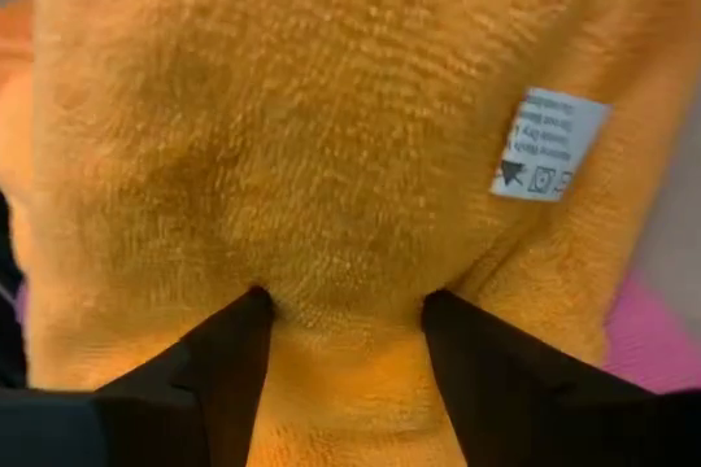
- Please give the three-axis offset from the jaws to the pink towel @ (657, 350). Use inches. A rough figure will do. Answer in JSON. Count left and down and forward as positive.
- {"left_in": -4, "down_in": 1, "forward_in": 0}
